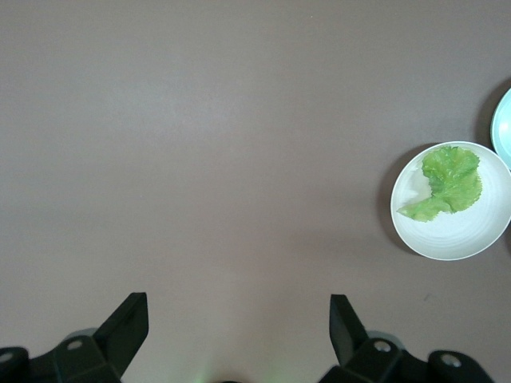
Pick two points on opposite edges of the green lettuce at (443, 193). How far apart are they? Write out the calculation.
Physical size: about 14.4 cm
Opposite edges: (430, 220), (465, 149)
Size in pixels = sqrt((465 - 430)^2 + (220 - 149)^2) = 79 px
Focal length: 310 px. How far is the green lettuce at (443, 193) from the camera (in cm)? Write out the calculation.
Distance from the camera = focal length * physical size / size in pixels = 310 * 14.4 / 79 = 56.5 cm
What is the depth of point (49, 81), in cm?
60.2
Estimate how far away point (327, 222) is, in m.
0.615
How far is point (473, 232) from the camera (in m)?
0.582
